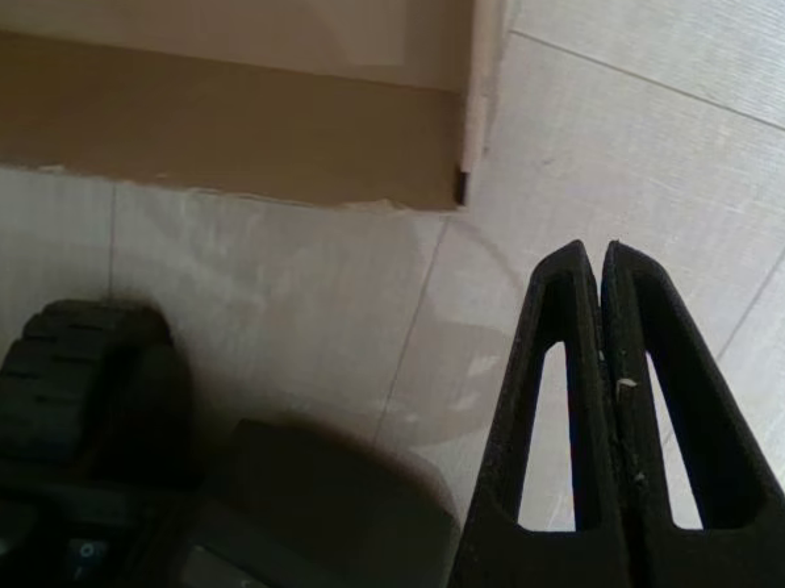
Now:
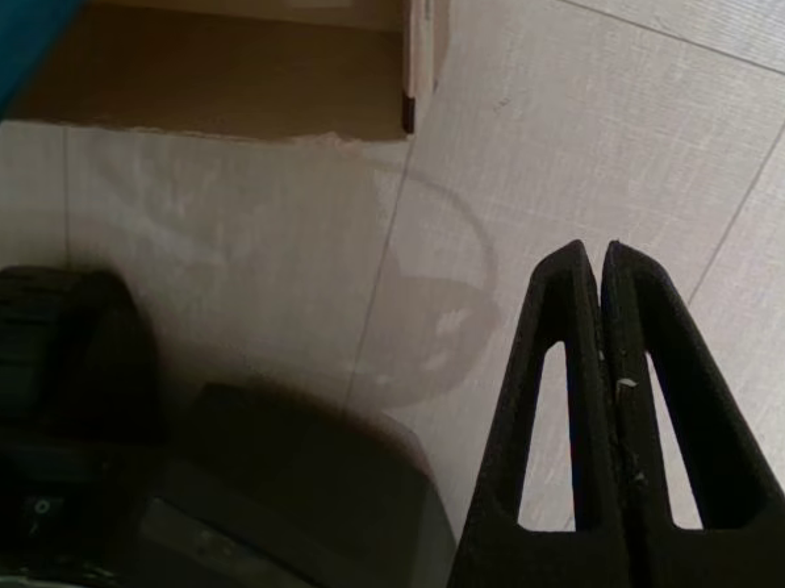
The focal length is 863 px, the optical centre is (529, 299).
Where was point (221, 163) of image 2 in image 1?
[266, 208]
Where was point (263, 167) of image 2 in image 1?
[307, 213]
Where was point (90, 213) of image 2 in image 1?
[134, 250]
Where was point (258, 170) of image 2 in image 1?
[301, 215]
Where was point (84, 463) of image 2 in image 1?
[128, 508]
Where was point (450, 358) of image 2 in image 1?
[479, 401]
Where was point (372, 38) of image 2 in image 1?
[422, 97]
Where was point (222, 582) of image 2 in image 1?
out of view
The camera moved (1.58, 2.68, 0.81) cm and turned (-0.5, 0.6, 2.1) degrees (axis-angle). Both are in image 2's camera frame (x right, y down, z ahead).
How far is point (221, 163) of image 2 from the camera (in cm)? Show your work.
Match in image 1: (266, 208)
Lens distortion: small
Corrected for the turn = (266, 208) rotated by (0.5, -0.6, -2.1) degrees = (253, 210)
Shift in y = 210 − 163 = 47 px
Pixels from centre = 210 − 299 = -89 px
Depth = (focal length × move down − pixels from centre × move ahead) ÷ shift = (863 × 2.68 − (-89) × 0.81) ÷ 47 = (2312.84 − (-72.09)) ÷ 47 = 2384.93 ÷ 47 = 50.7 cm
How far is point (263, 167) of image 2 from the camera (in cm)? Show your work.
Match in image 1: (307, 213)
Lens distortion: small
Corrected for the turn = (307, 213) rotated by (0.5, -0.6, -2.1) degrees = (294, 214)
Shift in y = 214 − 167 = 47 px
Pixels from centre = 214 − 299 = -85 px
Depth = (focal length × move down − pixels from centre × move ahead) ÷ shift = (863 × 2.68 − (-85) × 0.81) ÷ 47 = (2312.84 − (-68.85)) ÷ 47 = 2381.69 ÷ 47 = 50.7 cm
